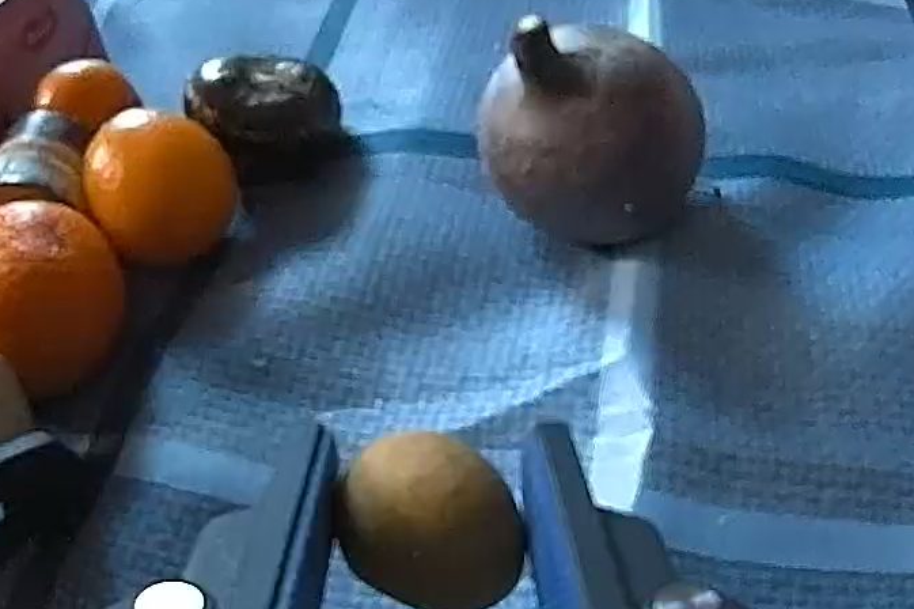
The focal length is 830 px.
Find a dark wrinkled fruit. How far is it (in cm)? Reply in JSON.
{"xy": [270, 108], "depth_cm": 20.6}
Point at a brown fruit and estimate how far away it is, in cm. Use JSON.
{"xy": [587, 120], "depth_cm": 16.3}
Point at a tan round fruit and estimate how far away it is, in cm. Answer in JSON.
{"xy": [429, 525], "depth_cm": 10.4}
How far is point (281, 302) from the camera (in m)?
0.182
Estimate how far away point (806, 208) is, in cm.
18.8
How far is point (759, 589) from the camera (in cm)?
12.3
